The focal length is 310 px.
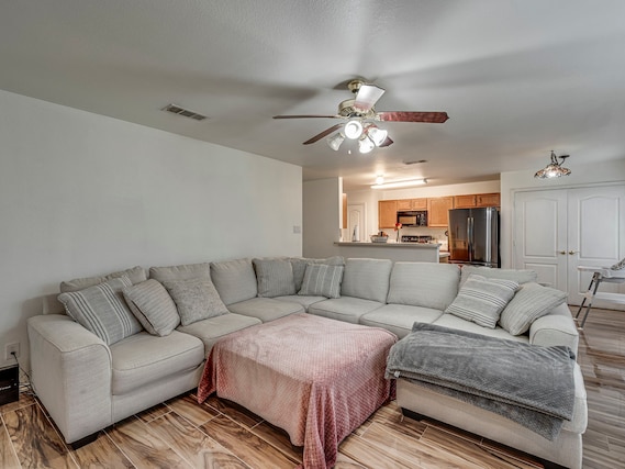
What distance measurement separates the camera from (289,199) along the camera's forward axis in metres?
5.10

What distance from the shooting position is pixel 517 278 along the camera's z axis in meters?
3.01

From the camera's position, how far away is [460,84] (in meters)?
2.32

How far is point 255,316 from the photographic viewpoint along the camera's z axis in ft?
10.1

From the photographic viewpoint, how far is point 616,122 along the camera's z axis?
3209 millimetres

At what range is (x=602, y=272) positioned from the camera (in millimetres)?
4077

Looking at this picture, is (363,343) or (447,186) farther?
(447,186)

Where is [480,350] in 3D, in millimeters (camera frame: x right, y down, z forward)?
(1079, 749, 2044)

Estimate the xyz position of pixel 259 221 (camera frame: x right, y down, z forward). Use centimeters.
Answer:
(-77, -19, 459)

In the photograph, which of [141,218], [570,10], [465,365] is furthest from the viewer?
[141,218]

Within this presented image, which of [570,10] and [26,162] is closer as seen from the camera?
[570,10]

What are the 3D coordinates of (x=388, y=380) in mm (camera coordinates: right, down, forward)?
(576, 1113, 2410)

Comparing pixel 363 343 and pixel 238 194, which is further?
pixel 238 194

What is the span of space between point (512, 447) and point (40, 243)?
370 centimetres

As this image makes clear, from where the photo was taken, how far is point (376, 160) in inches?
192

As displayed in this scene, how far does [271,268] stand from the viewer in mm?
3957

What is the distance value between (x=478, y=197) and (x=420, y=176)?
1.68m

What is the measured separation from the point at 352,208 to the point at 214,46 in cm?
701

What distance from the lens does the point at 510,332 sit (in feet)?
8.37

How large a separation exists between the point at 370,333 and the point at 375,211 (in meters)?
6.16

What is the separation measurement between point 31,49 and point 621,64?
367 cm

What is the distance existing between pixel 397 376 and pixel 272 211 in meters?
3.21

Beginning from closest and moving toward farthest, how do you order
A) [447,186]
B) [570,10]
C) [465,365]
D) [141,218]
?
[570,10] → [465,365] → [141,218] → [447,186]
